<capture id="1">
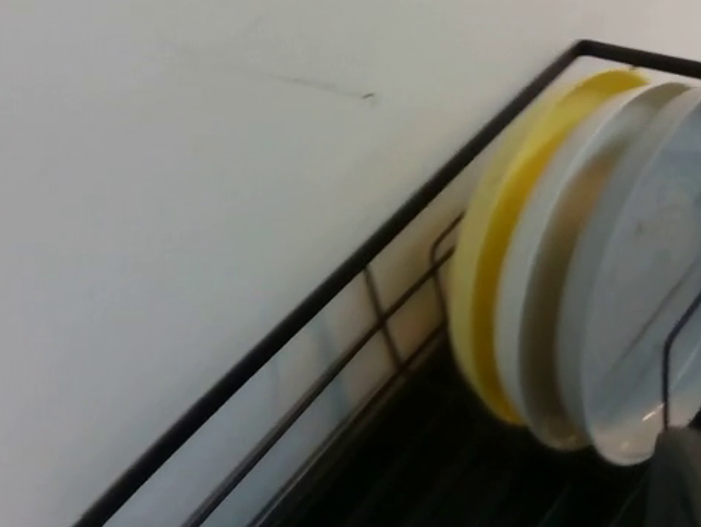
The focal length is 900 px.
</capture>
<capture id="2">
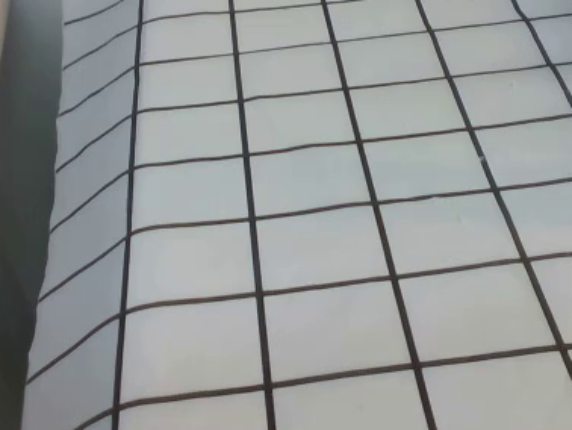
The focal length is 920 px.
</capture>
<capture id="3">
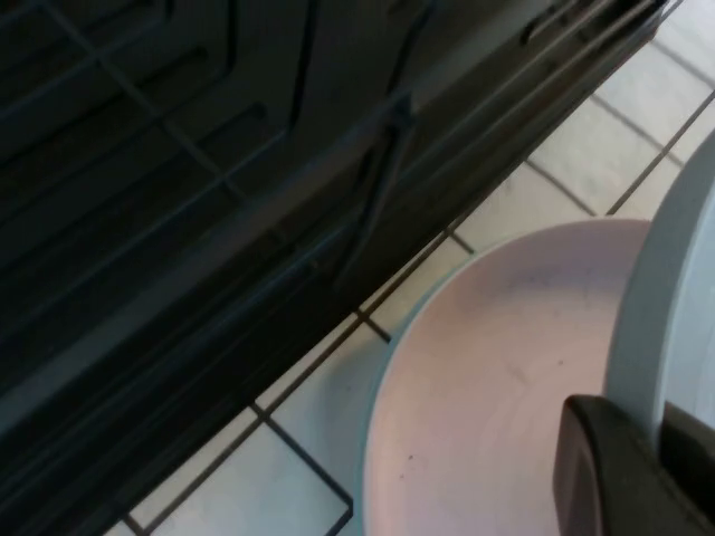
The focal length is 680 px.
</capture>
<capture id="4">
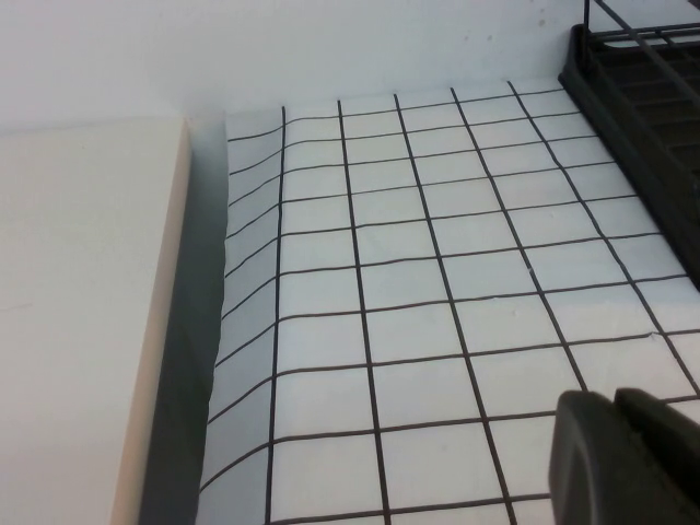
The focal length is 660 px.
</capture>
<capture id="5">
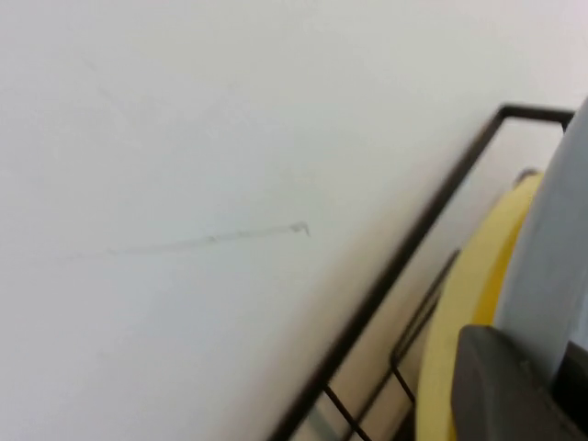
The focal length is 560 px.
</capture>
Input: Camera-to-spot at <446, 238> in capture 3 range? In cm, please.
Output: 31.3cm
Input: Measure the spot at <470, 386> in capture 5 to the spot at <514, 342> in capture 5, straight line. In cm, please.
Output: 1.1cm
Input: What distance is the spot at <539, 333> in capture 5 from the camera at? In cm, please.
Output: 10.0cm
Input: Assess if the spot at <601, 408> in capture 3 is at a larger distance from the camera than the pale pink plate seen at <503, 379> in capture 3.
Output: no
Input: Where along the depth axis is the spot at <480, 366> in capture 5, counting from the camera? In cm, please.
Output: 9.7cm
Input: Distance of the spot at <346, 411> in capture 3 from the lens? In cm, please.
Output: 27.0cm
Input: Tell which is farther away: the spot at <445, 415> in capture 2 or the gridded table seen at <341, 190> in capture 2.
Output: the gridded table seen at <341, 190> in capture 2
